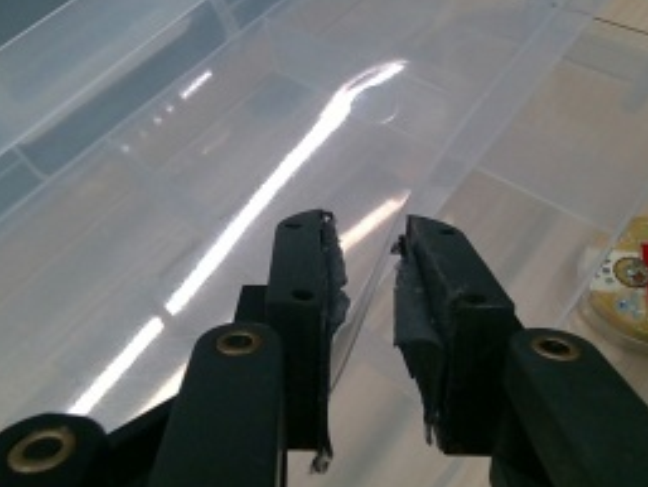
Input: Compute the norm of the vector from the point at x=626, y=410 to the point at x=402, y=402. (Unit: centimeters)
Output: 23.1 centimeters.
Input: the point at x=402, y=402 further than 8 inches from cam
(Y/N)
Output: Y.
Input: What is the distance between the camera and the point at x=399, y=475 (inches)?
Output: 10.4 inches.
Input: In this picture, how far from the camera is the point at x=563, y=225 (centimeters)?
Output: 32.6 centimeters.
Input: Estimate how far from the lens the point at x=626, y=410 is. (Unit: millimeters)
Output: 61 millimeters.
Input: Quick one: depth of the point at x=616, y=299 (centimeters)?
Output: 27.5 centimeters.
